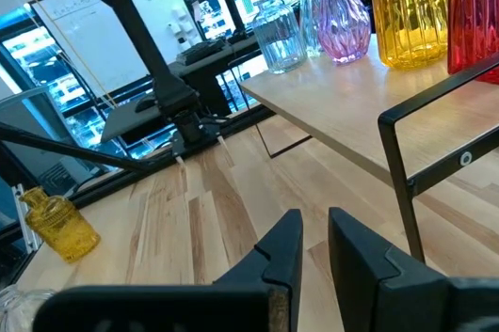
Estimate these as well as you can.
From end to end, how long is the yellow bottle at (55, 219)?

13.0 cm

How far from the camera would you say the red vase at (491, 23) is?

18.7 cm

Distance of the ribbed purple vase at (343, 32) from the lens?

34.4 cm

